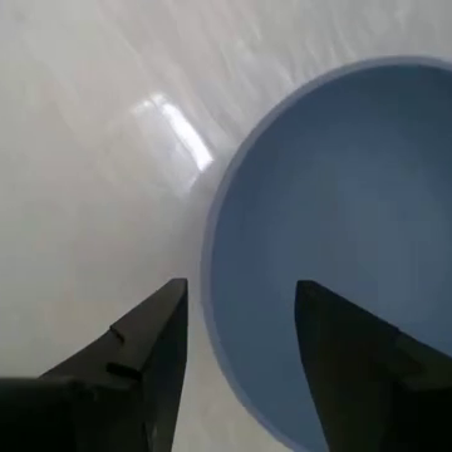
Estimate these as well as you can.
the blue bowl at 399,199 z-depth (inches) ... 9
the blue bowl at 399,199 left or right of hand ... right
